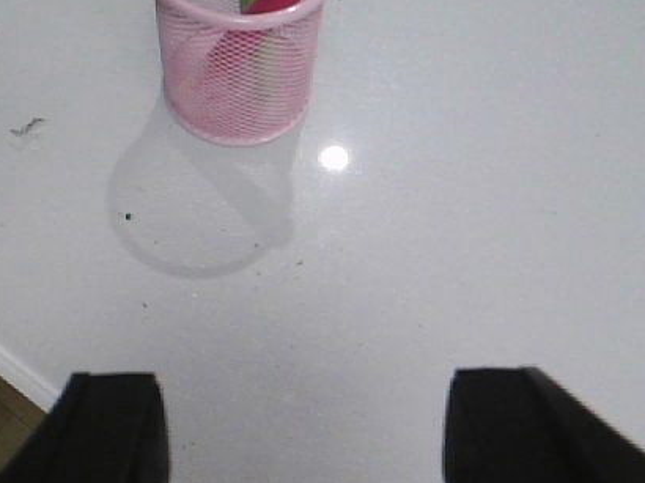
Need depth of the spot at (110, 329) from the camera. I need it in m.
0.355 m.

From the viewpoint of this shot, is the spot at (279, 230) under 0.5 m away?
Yes.

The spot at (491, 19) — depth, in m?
0.464 m.

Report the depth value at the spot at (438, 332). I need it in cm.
37.2 cm.

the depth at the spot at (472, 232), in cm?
39.8 cm.

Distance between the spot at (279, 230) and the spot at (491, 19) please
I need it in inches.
7.5 in.

